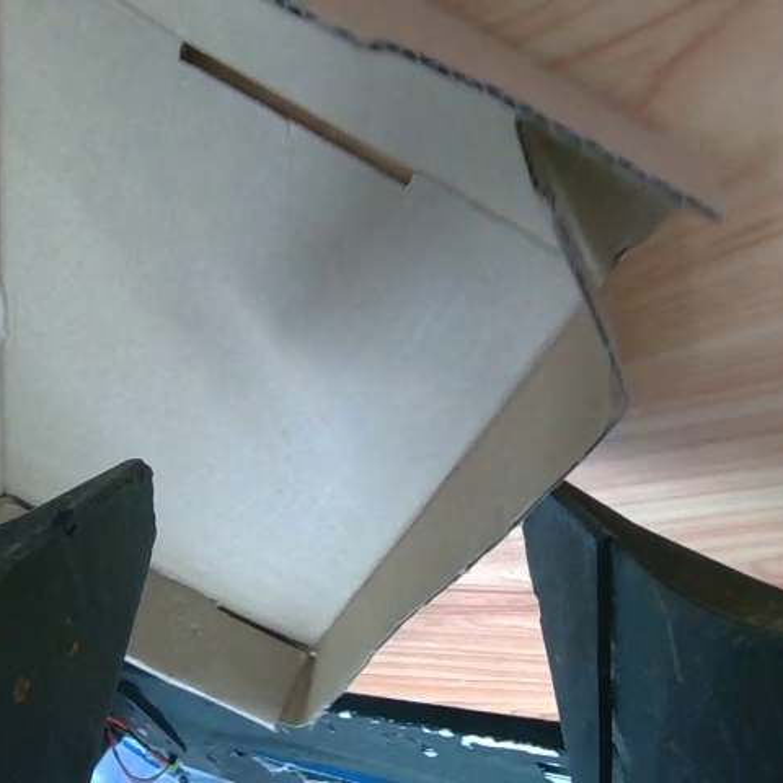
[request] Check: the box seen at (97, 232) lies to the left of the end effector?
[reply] Yes.
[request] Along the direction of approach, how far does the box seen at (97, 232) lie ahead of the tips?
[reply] Looks like 47 millimeters.
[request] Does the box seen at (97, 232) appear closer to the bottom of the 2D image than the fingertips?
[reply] No.
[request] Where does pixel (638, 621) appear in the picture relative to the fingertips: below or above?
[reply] Pixel (638, 621) appears below the fingertips in the picture.
